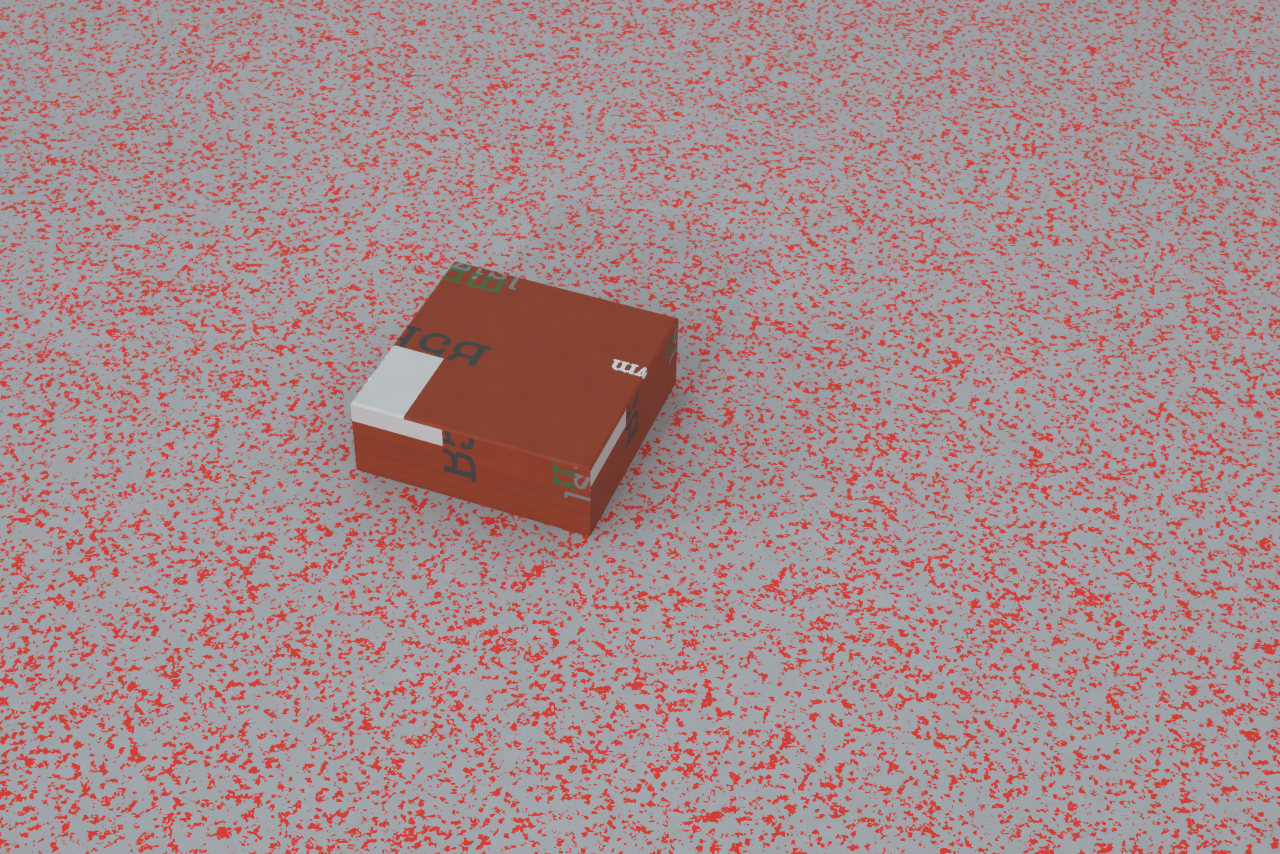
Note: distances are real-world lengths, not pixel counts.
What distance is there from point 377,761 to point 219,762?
4.3 cm

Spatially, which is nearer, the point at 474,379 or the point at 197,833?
the point at 197,833

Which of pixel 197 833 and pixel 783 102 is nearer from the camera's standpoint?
pixel 197 833

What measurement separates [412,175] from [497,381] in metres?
0.155

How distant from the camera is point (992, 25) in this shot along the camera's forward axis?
0.853 m

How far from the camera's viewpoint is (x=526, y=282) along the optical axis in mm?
675

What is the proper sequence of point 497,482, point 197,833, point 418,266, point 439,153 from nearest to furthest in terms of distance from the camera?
1. point 197,833
2. point 497,482
3. point 418,266
4. point 439,153

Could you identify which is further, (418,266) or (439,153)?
(439,153)

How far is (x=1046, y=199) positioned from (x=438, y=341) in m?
0.247

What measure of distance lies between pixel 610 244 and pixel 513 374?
112mm

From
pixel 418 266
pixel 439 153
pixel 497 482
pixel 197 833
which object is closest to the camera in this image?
pixel 197 833

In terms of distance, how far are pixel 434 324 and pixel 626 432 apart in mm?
72

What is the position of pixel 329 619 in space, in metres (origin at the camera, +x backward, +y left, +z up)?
(-0.604, 0.090, -0.056)

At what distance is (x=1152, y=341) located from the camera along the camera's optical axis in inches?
27.79

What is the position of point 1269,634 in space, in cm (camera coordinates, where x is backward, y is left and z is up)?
(-60.8, -18.4, -6.0)

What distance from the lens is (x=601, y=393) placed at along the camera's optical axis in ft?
2.087

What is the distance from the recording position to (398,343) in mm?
651

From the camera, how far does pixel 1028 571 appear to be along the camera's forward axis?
2.049 ft

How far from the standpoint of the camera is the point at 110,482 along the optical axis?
644 mm

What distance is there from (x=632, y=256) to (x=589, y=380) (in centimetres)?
10.5

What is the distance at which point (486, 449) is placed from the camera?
62.2cm

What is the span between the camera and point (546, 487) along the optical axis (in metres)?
0.623

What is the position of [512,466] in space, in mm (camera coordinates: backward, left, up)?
(-623, 38, -12)
